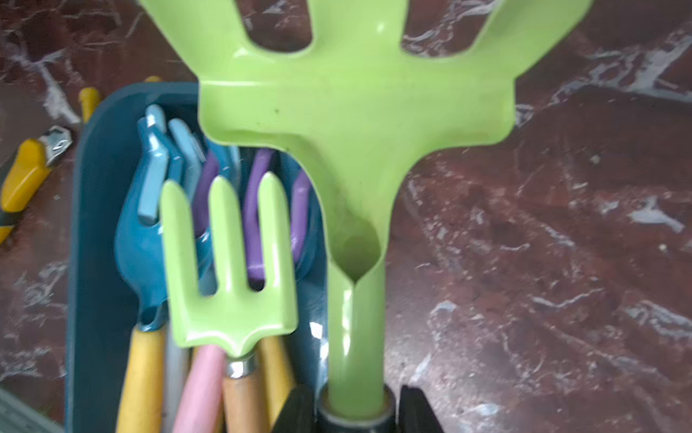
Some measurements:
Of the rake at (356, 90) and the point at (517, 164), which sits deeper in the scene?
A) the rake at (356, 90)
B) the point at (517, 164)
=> B
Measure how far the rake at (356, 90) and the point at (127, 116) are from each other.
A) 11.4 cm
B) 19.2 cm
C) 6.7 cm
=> B
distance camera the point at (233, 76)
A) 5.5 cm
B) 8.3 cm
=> B
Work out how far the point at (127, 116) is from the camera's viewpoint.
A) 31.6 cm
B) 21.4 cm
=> B
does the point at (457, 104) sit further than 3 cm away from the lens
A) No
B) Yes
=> B
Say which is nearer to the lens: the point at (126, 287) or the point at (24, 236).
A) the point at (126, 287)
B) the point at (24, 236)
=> A
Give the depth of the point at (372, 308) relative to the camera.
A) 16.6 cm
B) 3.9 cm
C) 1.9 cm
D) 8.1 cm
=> D
